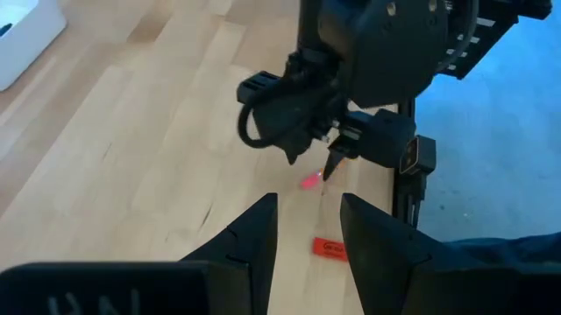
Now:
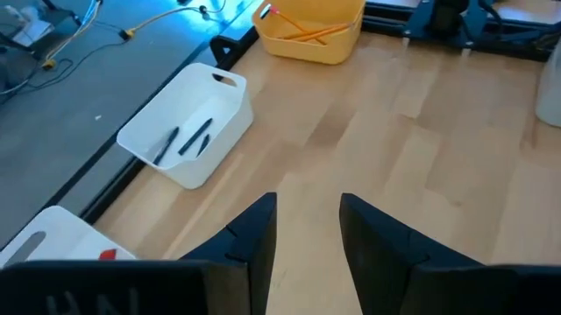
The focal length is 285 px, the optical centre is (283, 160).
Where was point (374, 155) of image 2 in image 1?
[190, 45]
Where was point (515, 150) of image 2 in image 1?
[297, 32]
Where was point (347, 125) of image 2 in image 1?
[165, 24]
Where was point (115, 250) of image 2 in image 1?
out of view
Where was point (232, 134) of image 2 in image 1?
[37, 33]
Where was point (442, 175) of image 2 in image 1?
[244, 53]
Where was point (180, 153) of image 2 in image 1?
out of view
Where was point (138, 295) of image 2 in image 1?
on the gripper
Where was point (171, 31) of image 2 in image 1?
out of view
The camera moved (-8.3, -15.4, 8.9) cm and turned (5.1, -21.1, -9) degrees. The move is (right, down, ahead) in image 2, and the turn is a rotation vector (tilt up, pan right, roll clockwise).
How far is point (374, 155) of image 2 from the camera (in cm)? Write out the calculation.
In image 1: (190, 45)
Lens distortion: small
Without the rotation = (190, 45) rotated by (-5.1, 21.1, 9) degrees = (315, 73)
Parallax in y = 73 − 155 = -82 px
Pixels from centre = 73 − 160 = -87 px
Depth = (focal length × move down − pixels from centre × move ahead) ÷ parallax = (285 × (-15.4) − (-87) × 8.9) ÷ (-82) = (-4389 − (-774.3)) ÷ (-82) = -3614.7 ÷ (-82) = 44.1 cm
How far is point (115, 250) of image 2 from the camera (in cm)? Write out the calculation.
In image 1: out of view, so can't triangulate
Depth by eye ≈ 42.0 cm
